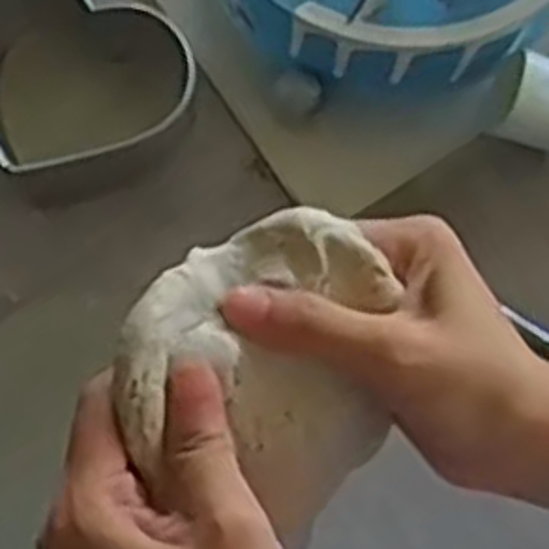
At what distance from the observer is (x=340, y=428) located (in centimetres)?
38.6

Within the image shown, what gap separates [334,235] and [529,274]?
0.32 meters

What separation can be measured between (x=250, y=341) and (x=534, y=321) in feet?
1.08

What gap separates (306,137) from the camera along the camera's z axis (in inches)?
27.40

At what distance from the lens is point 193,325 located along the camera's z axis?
1.199 feet

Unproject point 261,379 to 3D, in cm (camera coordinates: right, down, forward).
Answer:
(-0.4, 3.1, 37.2)

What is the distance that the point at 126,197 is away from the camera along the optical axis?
2.247 ft

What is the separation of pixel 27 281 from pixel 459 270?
335 millimetres

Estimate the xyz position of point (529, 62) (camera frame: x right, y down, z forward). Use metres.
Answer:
(0.135, -0.112, 0.647)

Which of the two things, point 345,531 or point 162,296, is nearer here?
point 162,296

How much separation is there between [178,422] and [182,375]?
13 millimetres

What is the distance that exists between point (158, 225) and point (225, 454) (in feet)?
1.10

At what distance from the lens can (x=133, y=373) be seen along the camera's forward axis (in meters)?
0.35

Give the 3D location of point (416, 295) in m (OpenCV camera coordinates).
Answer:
(0.044, 0.006, 0.382)

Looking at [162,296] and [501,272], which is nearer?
[162,296]

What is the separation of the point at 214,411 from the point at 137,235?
0.33 metres

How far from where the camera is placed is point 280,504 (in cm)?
37.7

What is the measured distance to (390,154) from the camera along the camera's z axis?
2.260 feet

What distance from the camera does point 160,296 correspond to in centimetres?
35.9

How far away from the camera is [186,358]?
0.36 m
